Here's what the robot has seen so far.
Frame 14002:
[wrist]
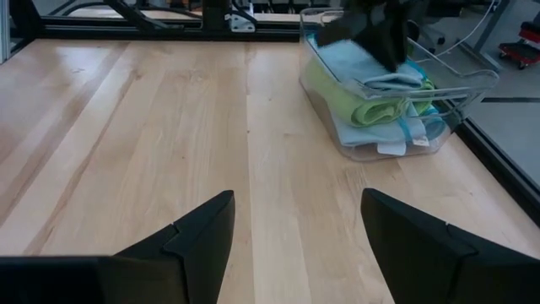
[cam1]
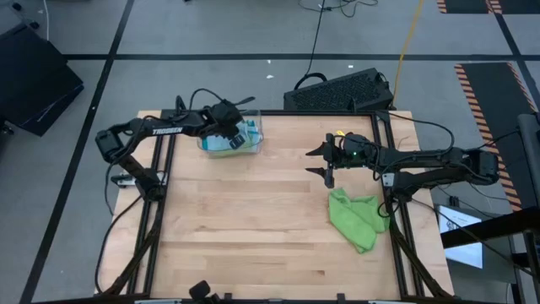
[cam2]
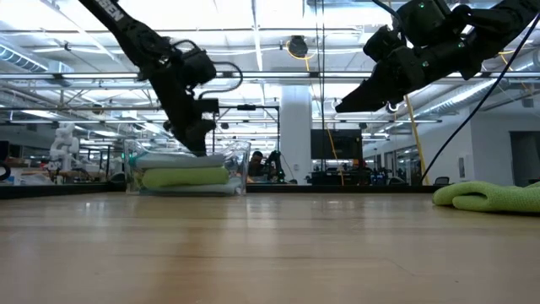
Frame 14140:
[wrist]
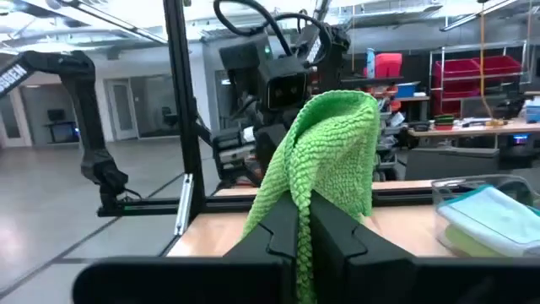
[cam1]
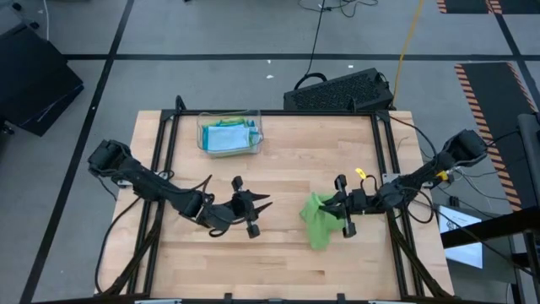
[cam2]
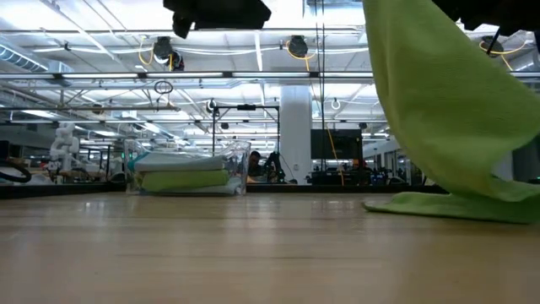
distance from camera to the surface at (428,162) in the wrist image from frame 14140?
1.947 meters
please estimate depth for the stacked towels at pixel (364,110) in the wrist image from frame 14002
0.334 meters
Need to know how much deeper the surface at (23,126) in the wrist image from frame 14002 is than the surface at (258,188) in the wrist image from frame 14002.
0.052 meters
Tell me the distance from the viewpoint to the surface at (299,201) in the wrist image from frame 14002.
0.292 meters
